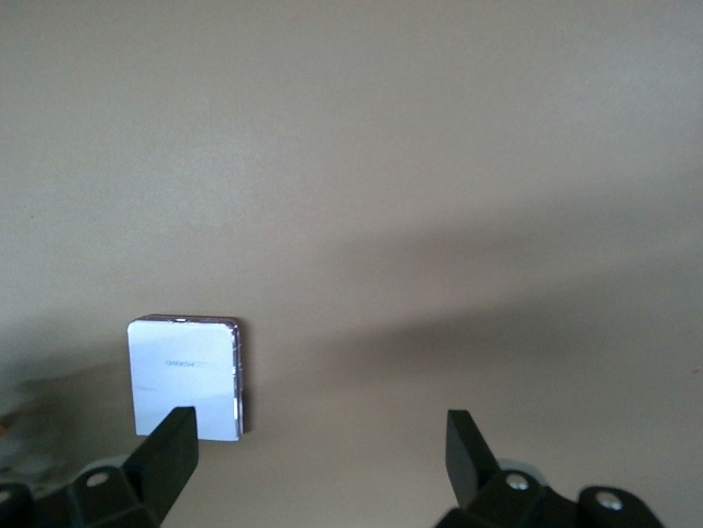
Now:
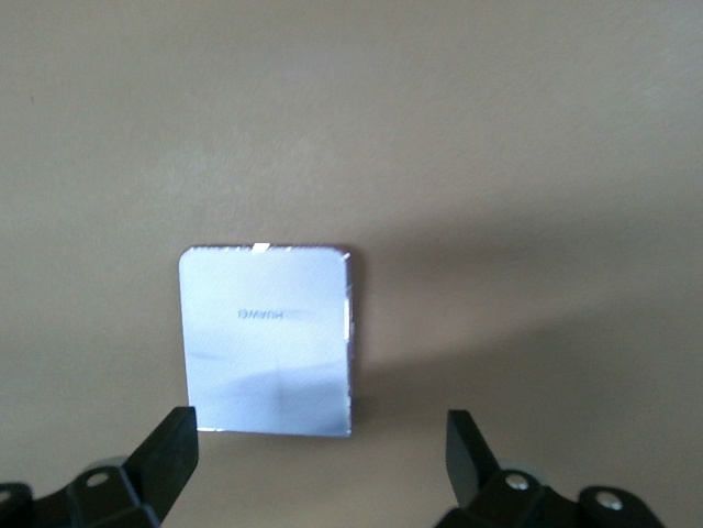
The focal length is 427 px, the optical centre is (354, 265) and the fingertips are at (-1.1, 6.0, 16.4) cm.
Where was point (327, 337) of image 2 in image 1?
[221, 379]
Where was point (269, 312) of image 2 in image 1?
[185, 362]
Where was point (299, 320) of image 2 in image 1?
[204, 368]
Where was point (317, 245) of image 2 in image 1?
[215, 321]
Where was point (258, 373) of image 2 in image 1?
[179, 400]
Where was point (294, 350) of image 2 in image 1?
[201, 386]
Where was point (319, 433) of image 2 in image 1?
[218, 439]
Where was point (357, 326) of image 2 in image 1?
[244, 369]
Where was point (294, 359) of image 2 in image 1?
[201, 392]
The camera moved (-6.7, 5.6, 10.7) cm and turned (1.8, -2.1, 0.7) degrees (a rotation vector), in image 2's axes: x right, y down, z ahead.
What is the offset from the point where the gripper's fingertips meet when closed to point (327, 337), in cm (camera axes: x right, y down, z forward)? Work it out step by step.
In image 1: (221, 379)
Lens distortion: small
Corrected for the turn = (221, 379) rotated by (-1.8, 2.1, -0.7) degrees = (238, 394)
Disparity in x = 238 − 327 = -89 px
Pixels from centre = 238 − 354 = -116 px
Depth = (focal length × move right − pixels from centre × move ahead) / disparity = (427 × (-6.7) − (-116) × 10.7) / (-89) = (-2860.9 − (-1241.2)) / (-89) = -1619.7 / (-89) = 18.2 cm
Right of the camera = (x − centre x) × depth / focal length = (327 − 354) × 18.2 / 427 = -1.2 cm
Down from the camera = (y − centre y) × depth / focal length = (337 − 265) × 18.2 / 427 = 3.1 cm
From the fingertips = (right, down, depth) − fingertips = (-1.2, 3.1, 18.2) − (-1.1, 6.0, 16.4) = (-0.1, -2.9, 1.8) cm
Between the fingers? no
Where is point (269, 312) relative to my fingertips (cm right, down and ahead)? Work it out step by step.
In image 1: (185, 362)
Lens distortion: small
Corrected for the turn = (185, 362) rotated by (-1.8, 2.1, -0.7) degrees = (203, 377)
Disparity in x = 203 − 269 = -66 px
Pixels from centre = 203 − 354 = -151 px
Depth = (focal length × move right − pixels from centre × move ahead) / disparity = (427 × (-6.7) − (-151) × 10.7) / (-66) = (-2860.9 − (-1615.7)) / (-66) = -1245.2 / (-66) = 18.9 cm
Right of the camera = (x − centre x) × depth / focal length = (269 − 354) × 18.9 / 427 = -3.8 cm
Down from the camera = (y − centre y) × depth / focal length = (312 − 265) × 18.9 / 427 = 2.1 cm
From the fingertips = (right, down, depth) − fingertips = (-3.8, 2.1, 18.9) − (-1.1, 6.0, 16.4) = (-2.7, -3.9, 2.5) cm
Between the fingers? no
